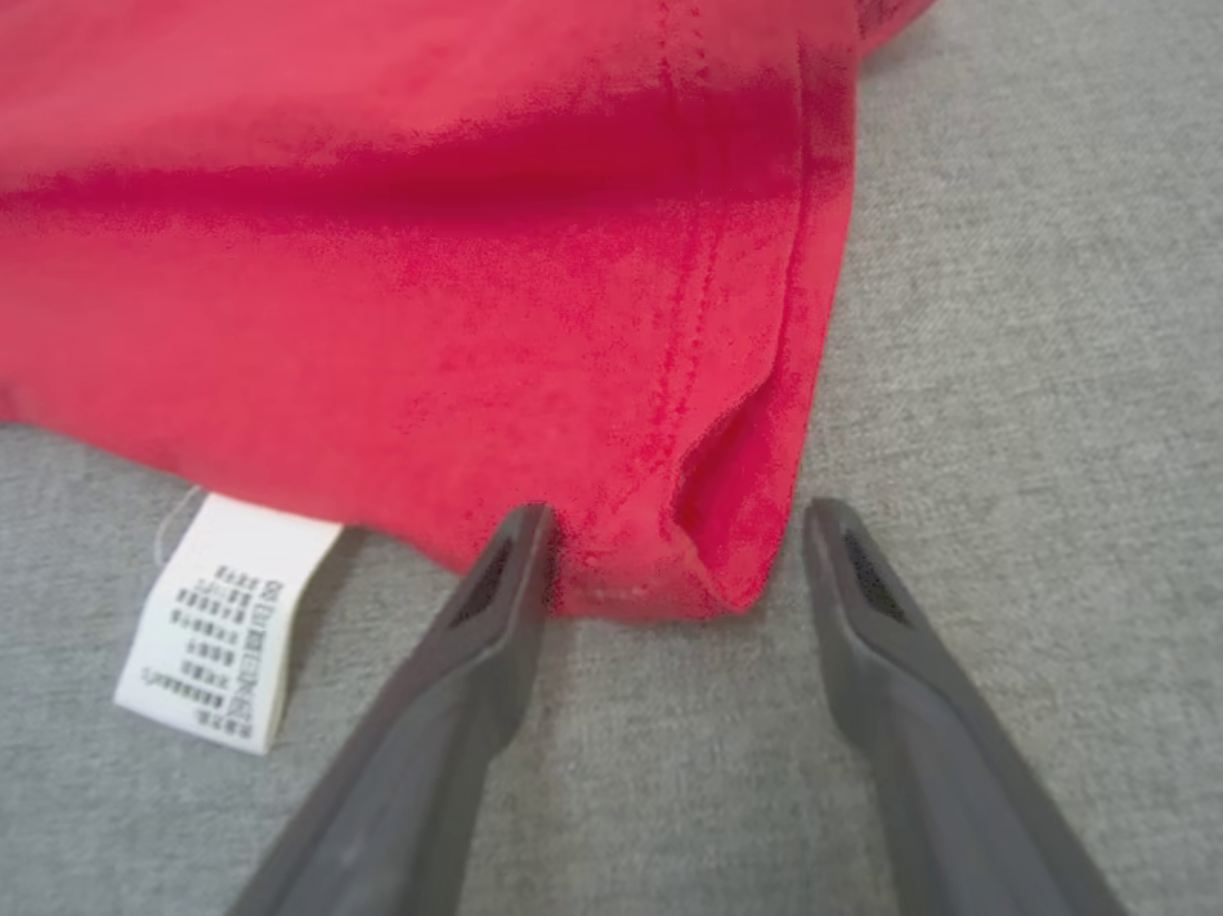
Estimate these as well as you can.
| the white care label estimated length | 34mm |
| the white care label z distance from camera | 106mm |
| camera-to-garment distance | 137mm |
